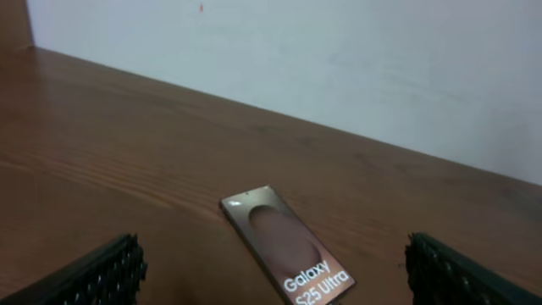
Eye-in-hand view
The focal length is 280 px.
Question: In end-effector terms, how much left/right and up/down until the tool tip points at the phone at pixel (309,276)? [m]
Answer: Right 0.036 m, down 0.157 m.

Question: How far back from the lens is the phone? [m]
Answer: About 0.272 m.

